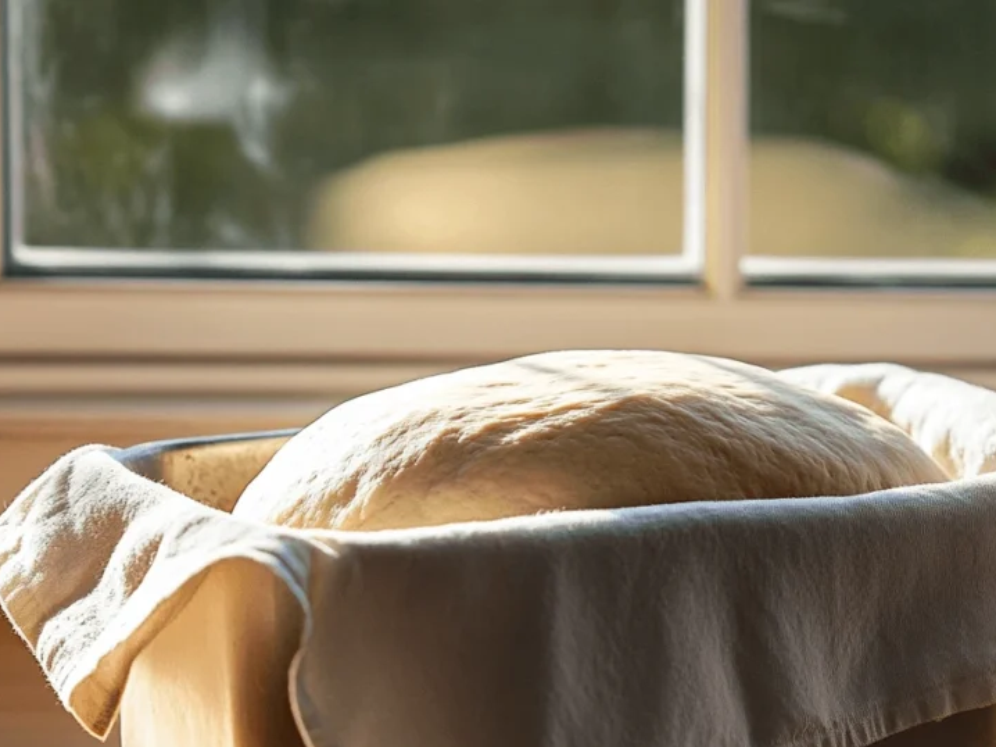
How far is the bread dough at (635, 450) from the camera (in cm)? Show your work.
Edge pixels: (238, 499), (921, 445)
Actual size ~ 14.9 cm
Size in the image = sqrt((921 - 238)**2 + (499 - 445)**2) = 685 px
Focal length ~ 3670 px
Depth = focal length * actual size / size in the image = 3670 * 14.9 / 685 = 79.8 cm
